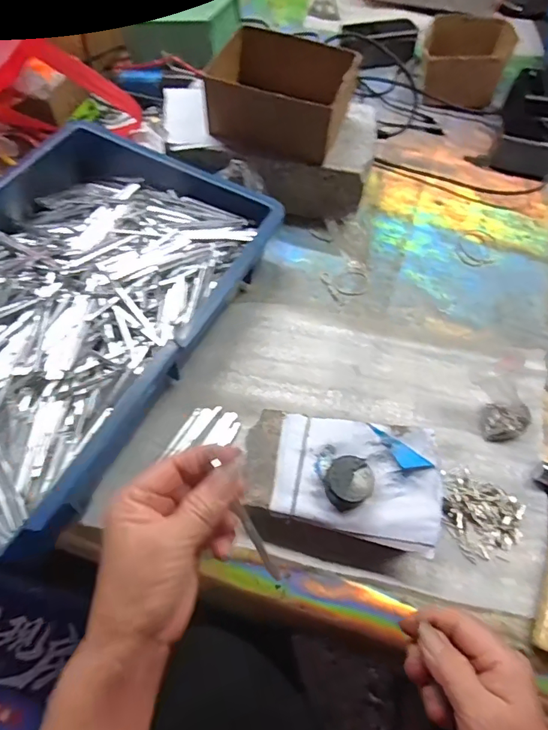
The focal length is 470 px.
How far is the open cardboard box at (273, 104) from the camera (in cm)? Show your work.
Endpoints: (203, 73), (348, 108)
Actual span ≈ 17.3 cm
Apparent span = √((348 - 203)² + (108 - 73)²) = 149 px
Distance = focal length × actual span / apparent span = 470 × 17.3 / 149 = 54.6 cm
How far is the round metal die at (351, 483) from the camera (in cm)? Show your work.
Endpoints: (348, 455), (348, 511)
Actual span ≈ 4.6 cm
Apparent span = 511 - 455 = 56 px
Distance = focal length × actual span / apparent span = 470 × 4.6 / 56 = 38.6 cm
